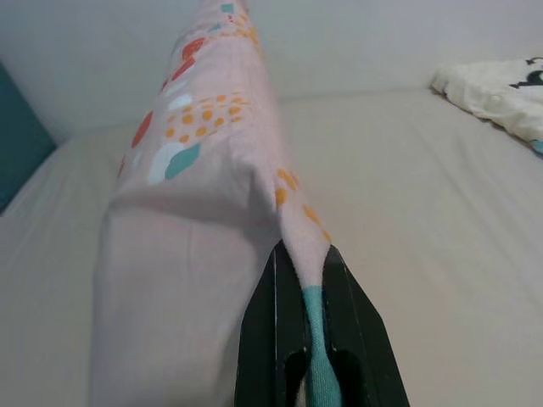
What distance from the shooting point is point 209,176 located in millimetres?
141

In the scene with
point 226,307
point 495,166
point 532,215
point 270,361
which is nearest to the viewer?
point 270,361

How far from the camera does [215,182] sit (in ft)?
0.451

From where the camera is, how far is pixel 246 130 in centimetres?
16.2

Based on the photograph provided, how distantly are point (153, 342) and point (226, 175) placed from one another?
2.54 inches

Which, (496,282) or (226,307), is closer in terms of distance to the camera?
(226,307)

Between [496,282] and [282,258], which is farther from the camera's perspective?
[496,282]

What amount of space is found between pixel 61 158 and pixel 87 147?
69 mm

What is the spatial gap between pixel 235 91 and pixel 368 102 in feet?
2.472

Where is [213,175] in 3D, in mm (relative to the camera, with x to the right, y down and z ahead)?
(-23, -9, 139)

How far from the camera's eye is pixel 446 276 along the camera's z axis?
0.463 meters

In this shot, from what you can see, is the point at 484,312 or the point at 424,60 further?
the point at 424,60

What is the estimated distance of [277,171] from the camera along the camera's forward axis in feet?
0.409

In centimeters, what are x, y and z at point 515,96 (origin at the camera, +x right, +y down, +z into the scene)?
(54.9, -22.8, 76.4)

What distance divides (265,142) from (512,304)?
0.441 meters

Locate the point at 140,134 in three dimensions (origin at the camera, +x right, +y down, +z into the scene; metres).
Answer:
(-0.079, -0.039, 0.210)

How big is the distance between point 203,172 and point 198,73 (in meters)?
0.117

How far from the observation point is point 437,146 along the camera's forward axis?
0.711 meters

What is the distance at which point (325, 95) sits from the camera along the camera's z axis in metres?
0.937

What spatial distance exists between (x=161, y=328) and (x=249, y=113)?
0.115 metres

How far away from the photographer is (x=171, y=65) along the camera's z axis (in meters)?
0.265

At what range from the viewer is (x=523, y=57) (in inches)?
35.62

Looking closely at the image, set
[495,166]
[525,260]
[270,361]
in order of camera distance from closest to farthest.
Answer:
[270,361]
[525,260]
[495,166]
